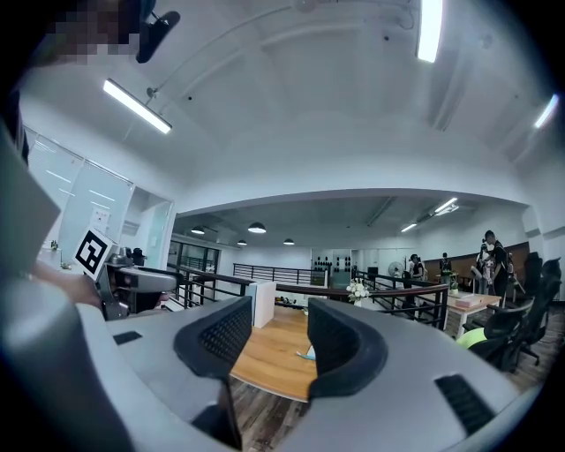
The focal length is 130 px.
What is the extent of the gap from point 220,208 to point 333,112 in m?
2.64

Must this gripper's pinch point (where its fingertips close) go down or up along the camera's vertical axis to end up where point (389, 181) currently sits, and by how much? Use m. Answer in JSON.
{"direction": "up", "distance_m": 0.660}

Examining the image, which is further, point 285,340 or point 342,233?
point 342,233

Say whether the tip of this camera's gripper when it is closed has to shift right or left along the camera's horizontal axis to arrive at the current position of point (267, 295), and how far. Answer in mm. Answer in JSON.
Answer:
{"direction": "left", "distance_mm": 108}

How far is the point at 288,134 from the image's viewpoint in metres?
2.01

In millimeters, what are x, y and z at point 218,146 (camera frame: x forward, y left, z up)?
(2498, 1406, 1895)

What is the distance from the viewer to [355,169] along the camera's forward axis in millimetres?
1492

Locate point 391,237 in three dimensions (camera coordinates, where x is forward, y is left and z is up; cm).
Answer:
(498.3, -488.6, -24.3)

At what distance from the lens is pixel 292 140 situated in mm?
1949

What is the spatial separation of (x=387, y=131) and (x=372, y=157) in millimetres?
676

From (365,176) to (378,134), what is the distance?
0.90 m

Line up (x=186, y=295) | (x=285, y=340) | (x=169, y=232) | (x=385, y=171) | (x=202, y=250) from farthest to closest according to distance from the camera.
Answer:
(x=202, y=250) > (x=169, y=232) > (x=186, y=295) > (x=385, y=171) > (x=285, y=340)

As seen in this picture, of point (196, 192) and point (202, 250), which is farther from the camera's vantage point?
point (202, 250)

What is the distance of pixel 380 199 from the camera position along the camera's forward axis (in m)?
3.68

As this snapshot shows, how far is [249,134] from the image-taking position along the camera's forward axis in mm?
2326

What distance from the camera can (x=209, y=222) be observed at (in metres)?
5.26

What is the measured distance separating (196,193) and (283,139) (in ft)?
6.74

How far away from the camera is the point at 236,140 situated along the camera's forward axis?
7.966ft

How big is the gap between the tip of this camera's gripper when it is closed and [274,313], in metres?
1.27

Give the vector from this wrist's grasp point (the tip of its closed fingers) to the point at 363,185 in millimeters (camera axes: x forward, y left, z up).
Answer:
(1294, -973, 598)

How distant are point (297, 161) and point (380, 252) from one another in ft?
18.18

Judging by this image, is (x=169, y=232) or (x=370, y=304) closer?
(x=169, y=232)

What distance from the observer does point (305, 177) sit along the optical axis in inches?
66.76

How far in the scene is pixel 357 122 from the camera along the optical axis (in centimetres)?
164.9

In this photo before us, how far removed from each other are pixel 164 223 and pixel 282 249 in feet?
17.91

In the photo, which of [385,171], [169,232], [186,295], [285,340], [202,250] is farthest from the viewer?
[202,250]

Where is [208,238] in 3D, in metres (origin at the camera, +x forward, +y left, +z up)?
(5.283, 3.126, -0.309)
